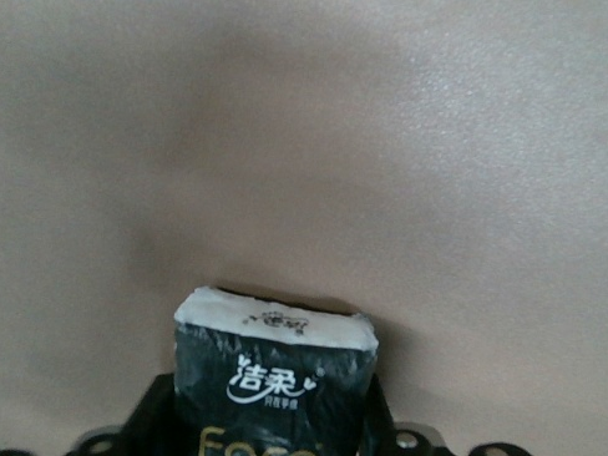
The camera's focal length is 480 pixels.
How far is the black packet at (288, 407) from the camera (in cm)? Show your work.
True span ≈ 4.9 cm
Opposite edges: (176, 401), (362, 412)
Apparent span = √((362 - 176)² + (412 - 401)²) = 186 px
Distance from the camera = focal length × true span / apparent span = 480 × 4.9 / 186 = 12.6 cm
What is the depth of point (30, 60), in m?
0.122
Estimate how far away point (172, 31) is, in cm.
11.9
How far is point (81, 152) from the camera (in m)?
0.128
